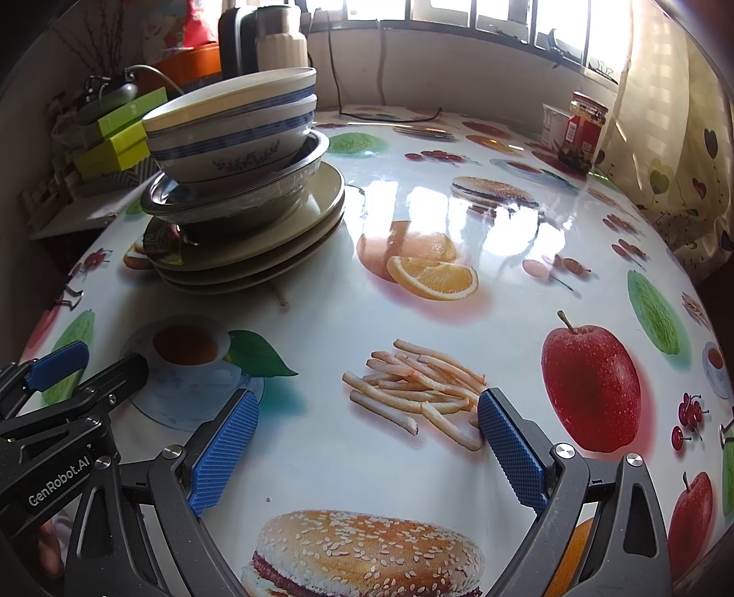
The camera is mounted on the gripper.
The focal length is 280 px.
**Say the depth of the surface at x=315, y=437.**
4 inches

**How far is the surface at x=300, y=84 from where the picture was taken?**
4 inches

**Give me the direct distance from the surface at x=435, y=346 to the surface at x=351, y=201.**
6 inches

